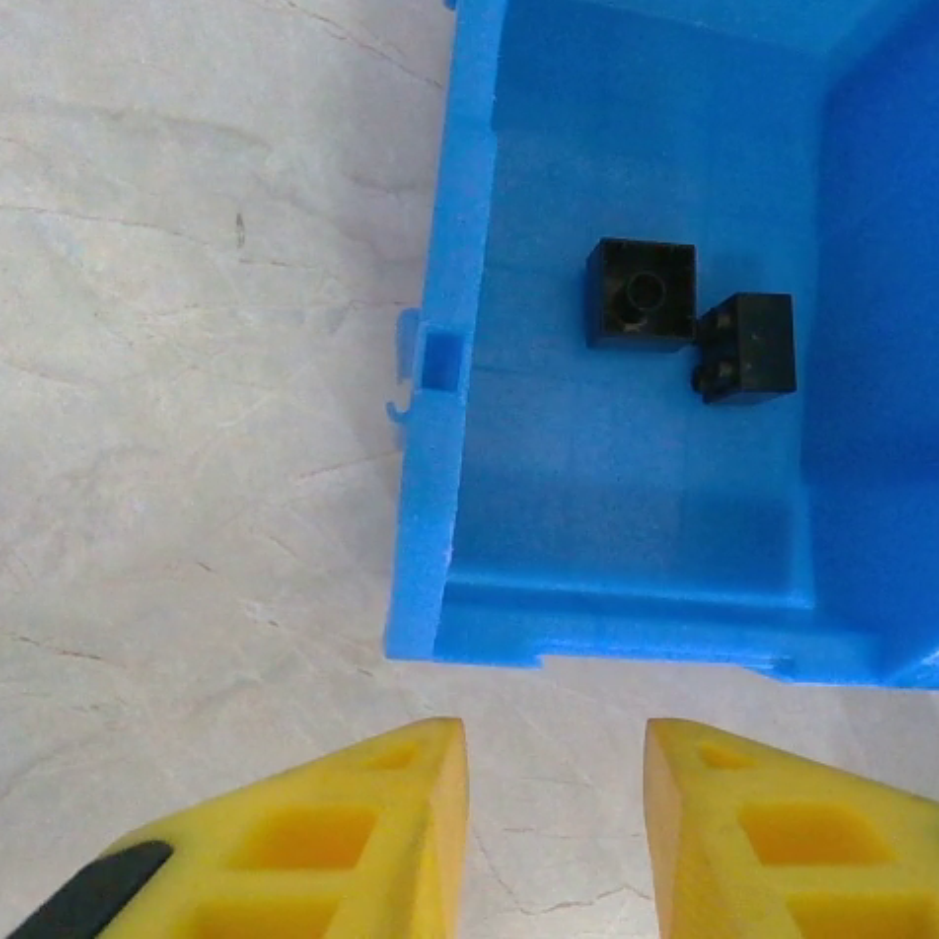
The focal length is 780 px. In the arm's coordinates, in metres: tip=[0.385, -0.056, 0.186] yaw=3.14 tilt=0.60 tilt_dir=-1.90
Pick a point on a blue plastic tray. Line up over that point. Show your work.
Blue plastic tray: at (908, 160)
Where the gripper would land: (461, 652)
Error right in the image ≈ 0.136 m
Error up in the image ≈ 0.144 m
Image right, in the arm's axes = (cos(yaw), sin(yaw)) = (cos(3.14), sin(3.14)) = (-1.000, 0.002)
Image up, in the arm's axes = (-sin(yaw), cos(yaw)) = (-0.002, -1.000)
Move = error right * image right + error up * image up = 0.136 * (-1.000, 0.002) + 0.144 * (-0.002, -1.000) = (-0.136, -0.144) m
Target = tip + move = (0.385, -0.056) + (-0.136, -0.144) = (0.249, -0.200) m
Length of the move = sqrt((-0.136)^2 + (-0.144)^2) = 0.198 m
Already lined up (within 0.02 m)? 0.198 >= 0.02, so no
